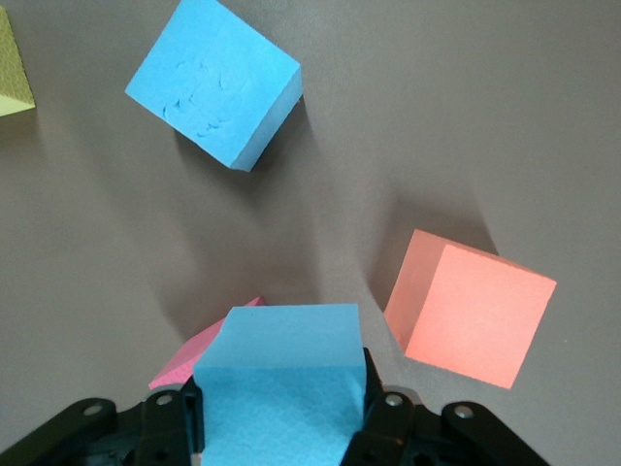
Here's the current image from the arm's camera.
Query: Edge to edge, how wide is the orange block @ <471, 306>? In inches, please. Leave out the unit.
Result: 3.1
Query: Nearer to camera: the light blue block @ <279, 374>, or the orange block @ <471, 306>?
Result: light blue block
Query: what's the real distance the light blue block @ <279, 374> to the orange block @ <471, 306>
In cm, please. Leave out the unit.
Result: 11.3
